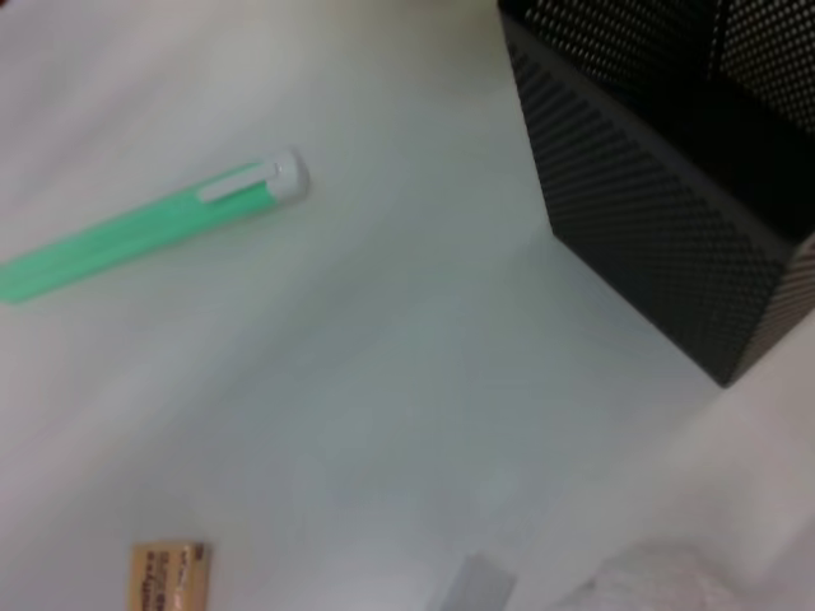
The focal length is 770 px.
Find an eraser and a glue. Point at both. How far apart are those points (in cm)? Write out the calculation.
Eraser: at (171, 574), depth ≈ 23.3 cm
Glue: at (141, 231), depth ≈ 28.0 cm
Difference across the image ≈ 11.1 cm
Depth difference = 28.0 - 23.3 = 4.7 cm
Total distance = √(difference across the image² + depth difference²) = √(11.1² + 4.7²) = 12.1 cm
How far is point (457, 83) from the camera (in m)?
0.272
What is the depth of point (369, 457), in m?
0.240
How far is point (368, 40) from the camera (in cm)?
28.7
